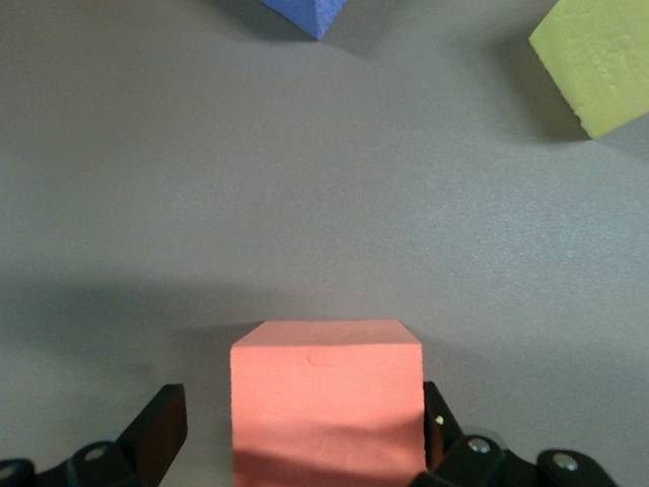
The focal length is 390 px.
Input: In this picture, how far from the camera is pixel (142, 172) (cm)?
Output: Approx. 19.2 cm.
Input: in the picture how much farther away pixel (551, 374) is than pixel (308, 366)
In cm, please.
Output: Approx. 5.6 cm.
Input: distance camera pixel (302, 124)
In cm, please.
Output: Approx. 19.1 cm.
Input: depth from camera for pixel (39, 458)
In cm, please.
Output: Approx. 18.6 cm.
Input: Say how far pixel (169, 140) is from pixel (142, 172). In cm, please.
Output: Approx. 2.1 cm.
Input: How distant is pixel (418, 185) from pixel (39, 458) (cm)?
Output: Approx. 22.3 cm.
